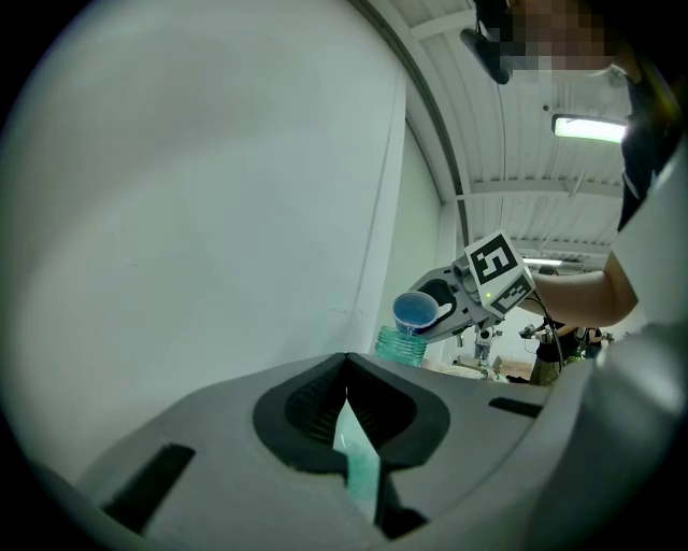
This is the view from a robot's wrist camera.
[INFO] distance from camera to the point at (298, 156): 196 mm.
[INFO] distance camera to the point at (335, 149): 246 mm.
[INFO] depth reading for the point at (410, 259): 988 mm.
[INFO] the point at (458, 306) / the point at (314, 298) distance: 213 mm.
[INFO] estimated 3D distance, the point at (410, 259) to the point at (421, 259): 316 mm.
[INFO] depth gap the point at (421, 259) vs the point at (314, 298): 991 mm.
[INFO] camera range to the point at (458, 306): 205 mm.
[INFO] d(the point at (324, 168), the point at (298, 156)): 49 mm.
